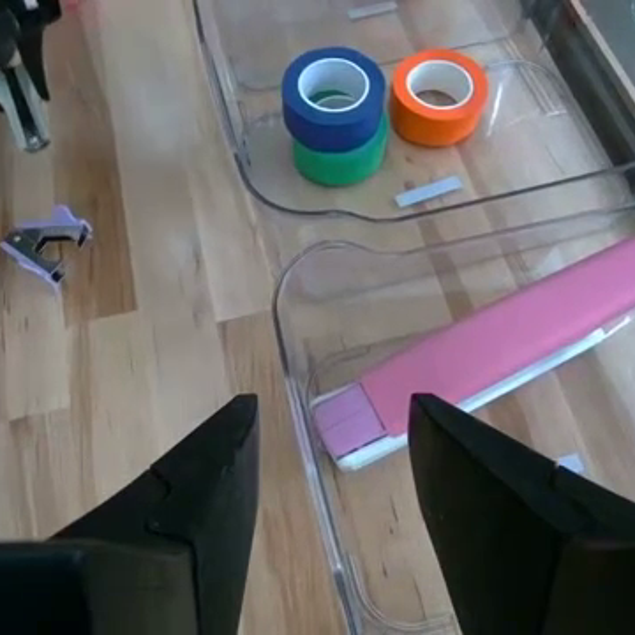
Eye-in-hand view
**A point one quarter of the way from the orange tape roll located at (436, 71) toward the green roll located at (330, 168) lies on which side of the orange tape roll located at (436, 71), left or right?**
left

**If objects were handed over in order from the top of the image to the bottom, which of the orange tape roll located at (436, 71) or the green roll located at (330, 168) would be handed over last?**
the green roll

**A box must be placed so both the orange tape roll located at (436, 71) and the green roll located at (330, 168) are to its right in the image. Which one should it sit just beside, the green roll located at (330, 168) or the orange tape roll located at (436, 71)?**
the green roll

